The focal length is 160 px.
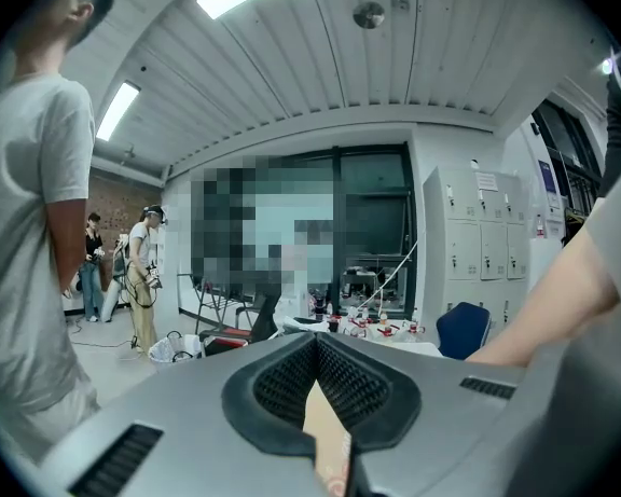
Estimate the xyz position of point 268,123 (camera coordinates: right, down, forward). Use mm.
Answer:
(-702, -2083, 2318)

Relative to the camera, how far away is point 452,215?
45.48 inches

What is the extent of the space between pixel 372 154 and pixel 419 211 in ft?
4.126

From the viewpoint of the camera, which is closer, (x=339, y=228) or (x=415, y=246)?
(x=415, y=246)

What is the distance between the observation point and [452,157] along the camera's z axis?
1.633 meters

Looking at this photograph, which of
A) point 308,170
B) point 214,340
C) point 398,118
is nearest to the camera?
point 214,340

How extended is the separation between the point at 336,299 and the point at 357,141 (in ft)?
8.058

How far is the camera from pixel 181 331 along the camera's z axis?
7.876ft

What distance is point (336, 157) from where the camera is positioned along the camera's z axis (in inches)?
95.94

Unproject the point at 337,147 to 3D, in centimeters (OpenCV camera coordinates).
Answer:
(44.0, -167.8, 243.5)

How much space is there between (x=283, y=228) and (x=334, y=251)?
93.4cm

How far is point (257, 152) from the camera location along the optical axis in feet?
8.493

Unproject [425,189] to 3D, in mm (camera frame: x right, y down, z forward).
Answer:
(1298, -689, 1567)

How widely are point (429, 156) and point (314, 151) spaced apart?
1813 millimetres

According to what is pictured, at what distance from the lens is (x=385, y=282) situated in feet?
7.177

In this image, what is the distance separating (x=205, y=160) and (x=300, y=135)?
81.76 inches

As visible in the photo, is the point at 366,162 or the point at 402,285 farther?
the point at 366,162

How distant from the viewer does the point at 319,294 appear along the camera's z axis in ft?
8.145

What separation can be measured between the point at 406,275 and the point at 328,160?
225.0 centimetres

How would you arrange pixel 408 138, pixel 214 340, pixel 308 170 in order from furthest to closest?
pixel 308 170 → pixel 408 138 → pixel 214 340

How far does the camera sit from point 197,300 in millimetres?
2937

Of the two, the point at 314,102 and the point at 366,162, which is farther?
the point at 366,162

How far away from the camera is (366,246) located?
2.358m
